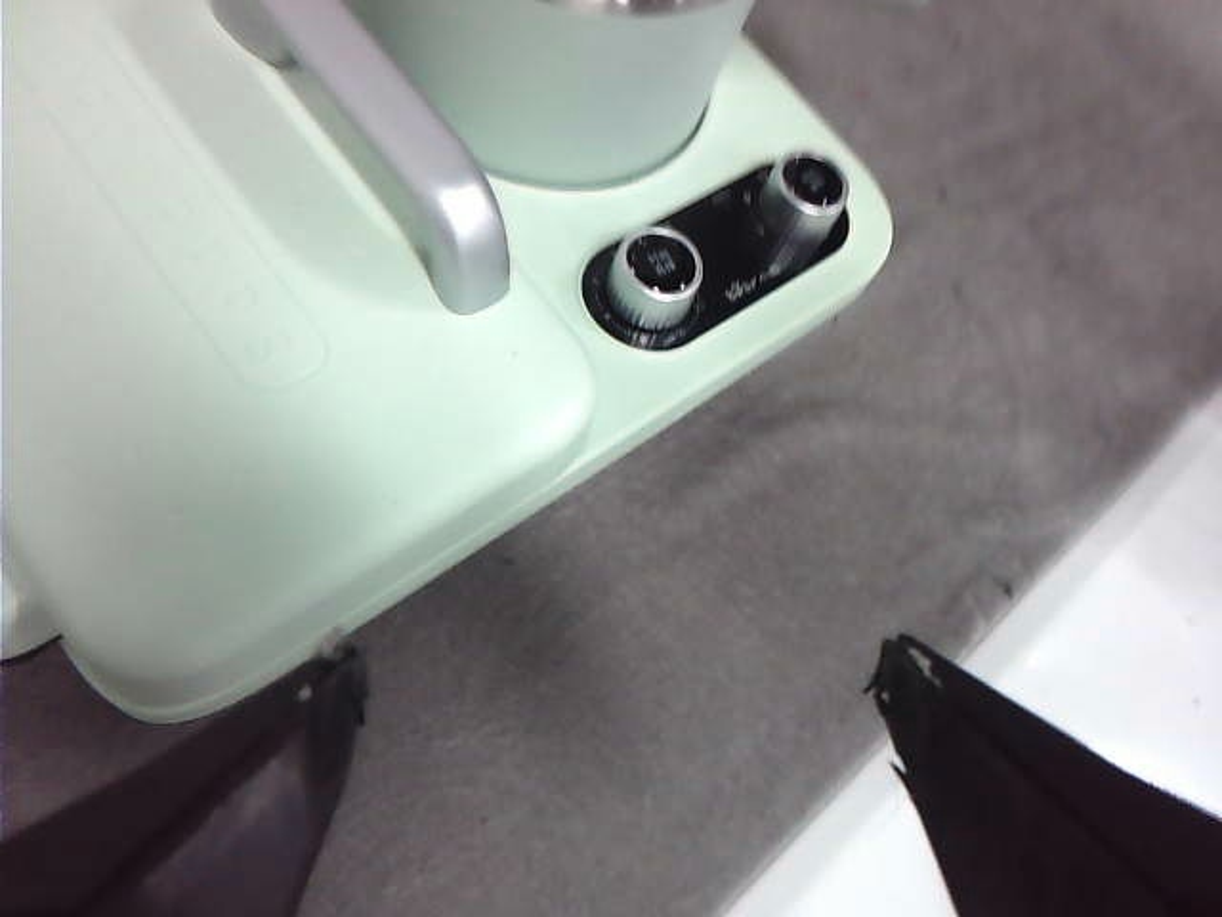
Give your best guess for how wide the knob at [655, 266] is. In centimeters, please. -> Maybe 3.3 cm.
